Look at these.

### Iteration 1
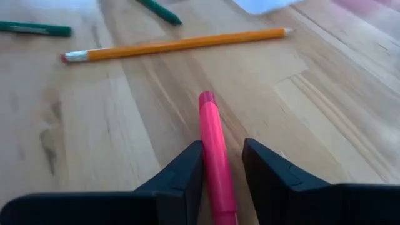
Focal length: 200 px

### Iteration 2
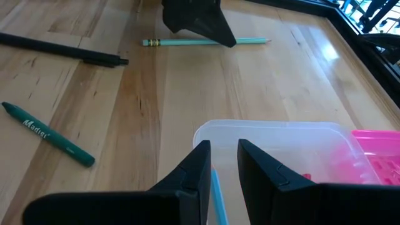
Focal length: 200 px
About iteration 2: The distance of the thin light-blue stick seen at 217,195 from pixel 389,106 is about 28.1 cm.
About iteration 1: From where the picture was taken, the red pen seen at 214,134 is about 10.0 cm away.
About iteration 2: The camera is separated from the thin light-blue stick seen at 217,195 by 14.9 cm.
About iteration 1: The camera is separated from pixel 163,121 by 11.2 cm.
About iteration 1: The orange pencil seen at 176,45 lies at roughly 14.1 cm from the camera.
